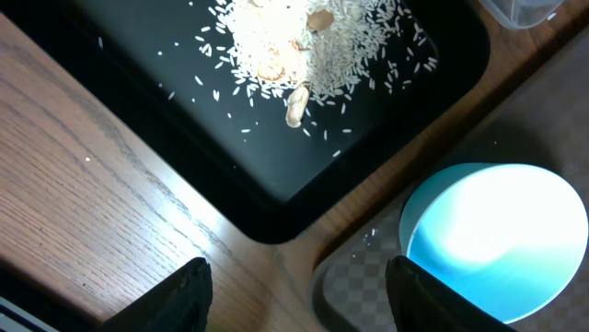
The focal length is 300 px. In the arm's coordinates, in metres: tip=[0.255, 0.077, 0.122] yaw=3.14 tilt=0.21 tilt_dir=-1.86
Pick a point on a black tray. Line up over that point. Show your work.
Black tray: pixel (272, 180)
Going straight down, the gripper lands at: (285, 167)
Error right in the picture ≈ -0.009 m
Error up in the picture ≈ -0.010 m
Picture right, in the arm's axes = (cos(yaw), sin(yaw)) = (cos(3.14), sin(3.14)) = (-1.000, 0.002)
Picture up, in the arm's axes = (-sin(yaw), cos(yaw)) = (-0.002, -1.000)
Move = error right · picture right + error up · picture up = -0.009 · (-1.000, 0.002) + (-0.010) · (-0.002, -1.000) = (0.009, 0.010) m
Goal = tip + move = (0.255, 0.077) + (0.009, 0.010) = (0.264, 0.087) m
Distance to move = √(0.009² + 0.010²) = 0.013 m
Lined up to begin with (within 0.02 m)? 0.013 < 0.02, so yes
